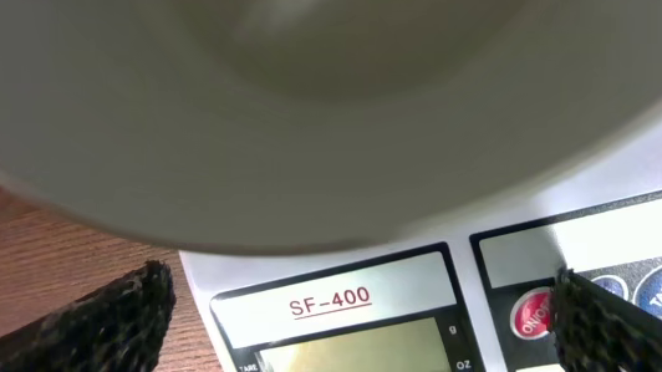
For a straight-on approach to the red button, what lateral and vertical repositioning does the gripper need first?
A) right by 1.6 inches, then down by 0.4 inches B) left by 1.6 inches, then down by 0.4 inches
A
Is the gripper to the left of the scale near x=422, y=302 in the image?
A) No B) Yes
B
In the approach direction, what's the distance between the fingertips and the scale near x=422, y=302?
0.2 inches
wrist cam: the scale near x=422, y=302 above or below the jaws' center line, how far
down by 0.4 inches
